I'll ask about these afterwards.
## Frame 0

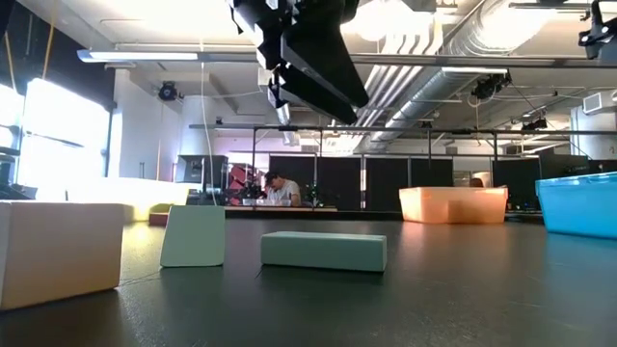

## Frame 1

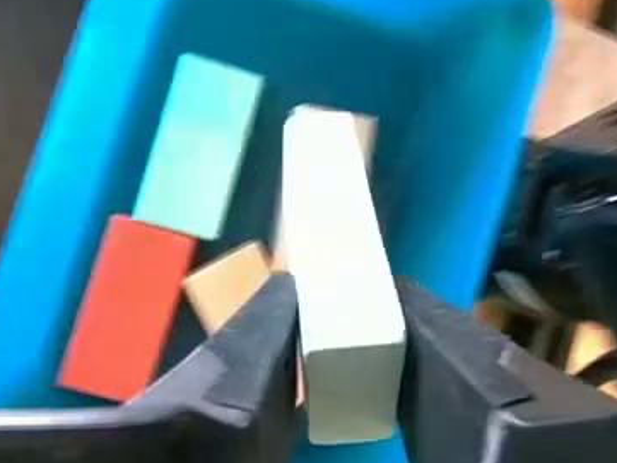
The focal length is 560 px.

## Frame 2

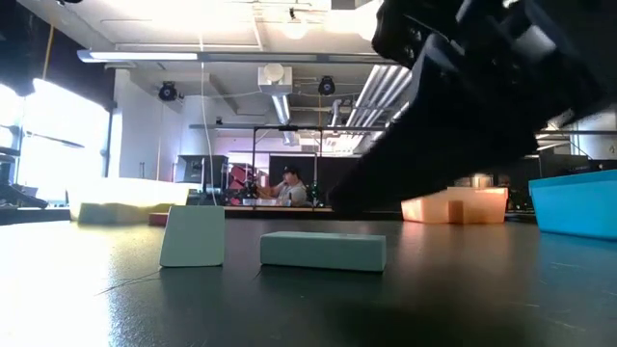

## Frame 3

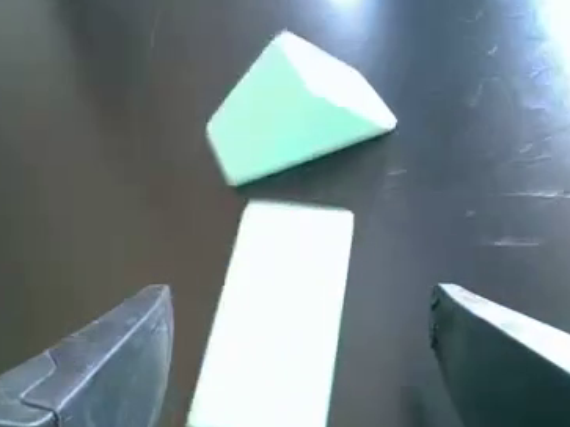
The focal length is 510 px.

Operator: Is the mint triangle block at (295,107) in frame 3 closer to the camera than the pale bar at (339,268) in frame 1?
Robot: nope
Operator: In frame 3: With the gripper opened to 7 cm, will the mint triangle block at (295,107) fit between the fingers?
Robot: yep
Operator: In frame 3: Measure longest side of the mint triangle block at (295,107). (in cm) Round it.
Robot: 6 cm
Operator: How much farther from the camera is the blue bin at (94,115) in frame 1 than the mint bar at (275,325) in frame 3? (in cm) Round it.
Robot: 7 cm
